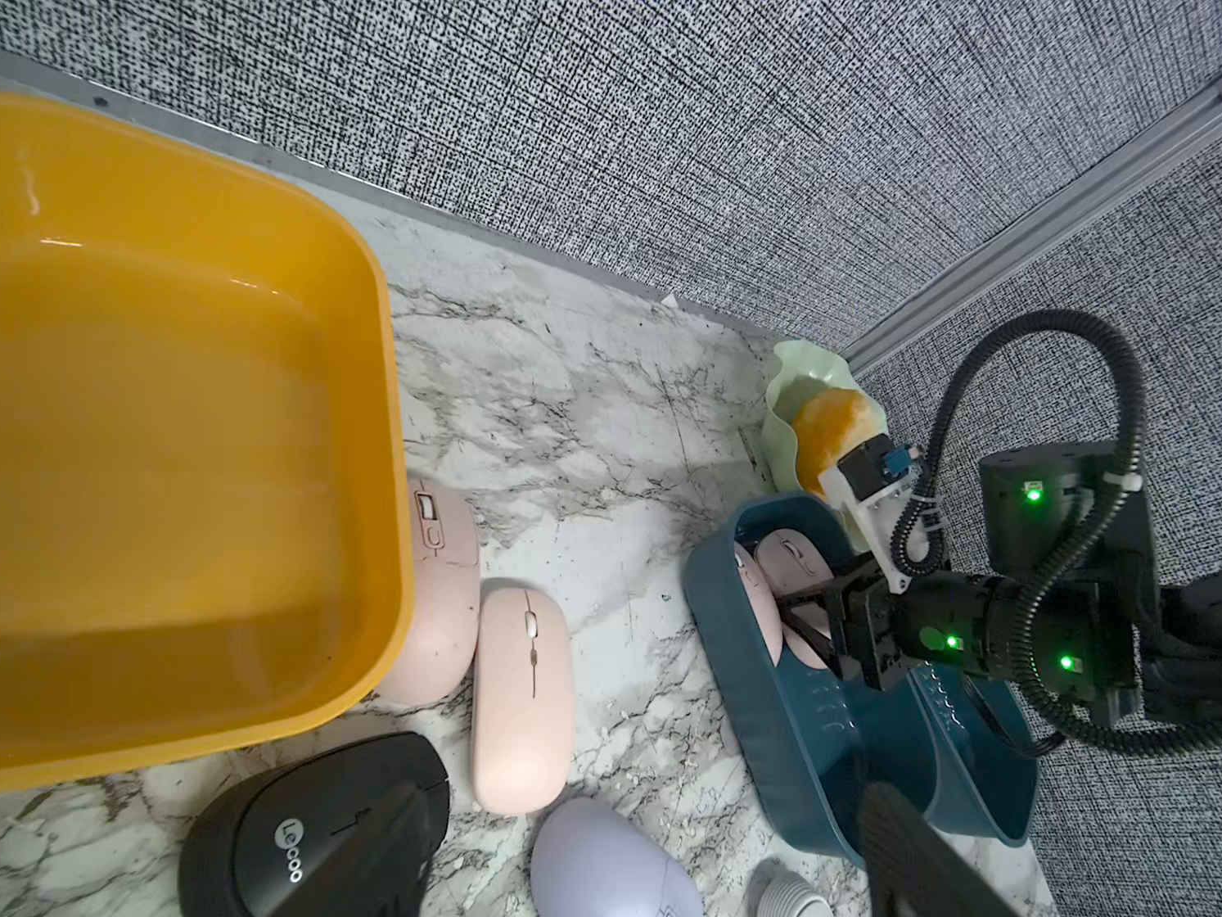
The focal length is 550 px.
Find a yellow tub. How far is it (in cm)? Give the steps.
Pixel: (122, 584)
Edge pixels: (121, 124), (121, 769)
Size in the image = 769 - 124 = 645 px
Physical size ≈ 23.7 cm
Distance = focal length * physical size / size in the image = 550 * 23.7 / 645 = 20.2 cm
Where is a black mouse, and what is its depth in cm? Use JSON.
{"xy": [275, 824], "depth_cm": 20.1}
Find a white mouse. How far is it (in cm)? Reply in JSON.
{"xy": [755, 581], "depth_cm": 38.5}
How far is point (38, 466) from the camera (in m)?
0.217
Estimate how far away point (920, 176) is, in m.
0.548
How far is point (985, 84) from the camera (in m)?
0.473
